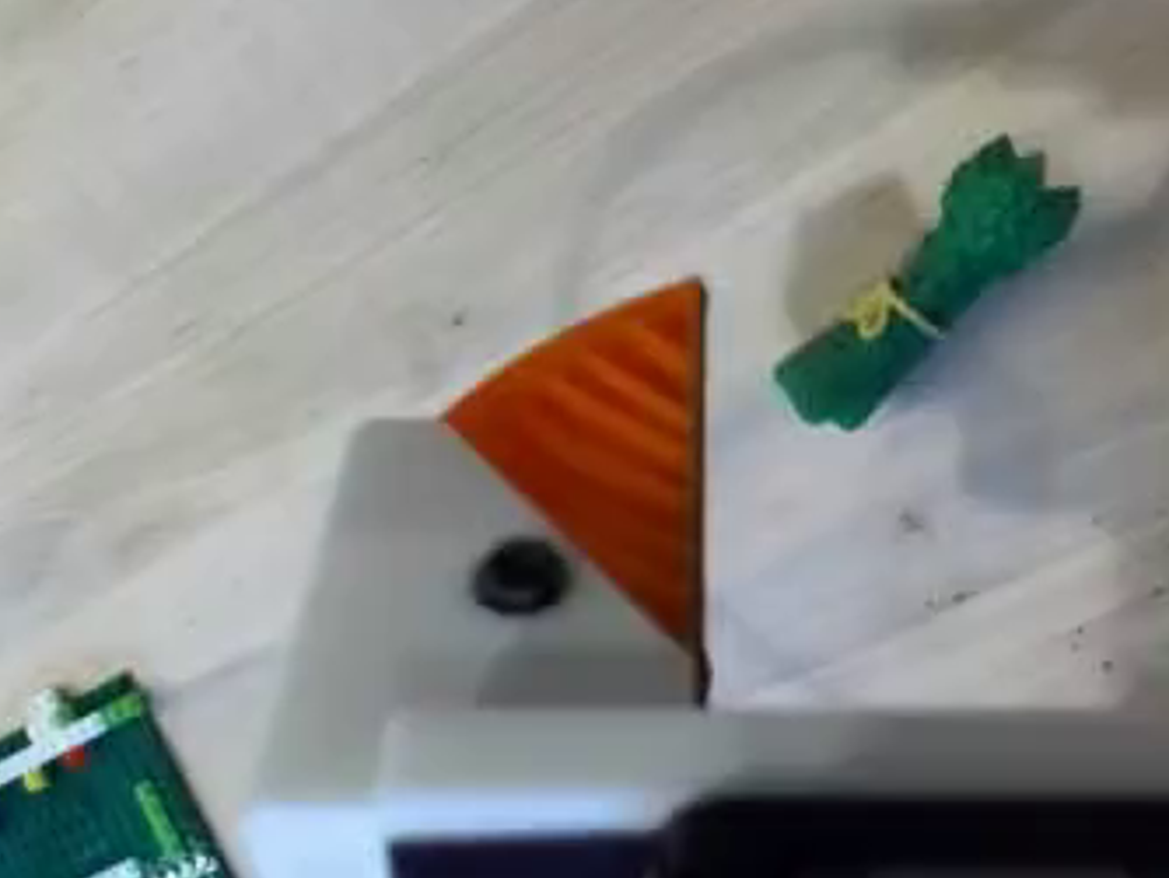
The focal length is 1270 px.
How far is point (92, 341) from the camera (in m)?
0.478
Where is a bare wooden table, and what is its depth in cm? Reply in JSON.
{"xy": [110, 152], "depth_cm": 46.4}
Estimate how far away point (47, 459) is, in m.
0.492
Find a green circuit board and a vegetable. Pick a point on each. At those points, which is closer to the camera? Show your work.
Green circuit board: pixel (40, 792), depth: about 50.3 cm
Vegetable: pixel (929, 285), depth: about 35.5 cm
Compare the depths: 35.5 < 50.3
Closer to the camera: vegetable
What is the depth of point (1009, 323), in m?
0.371
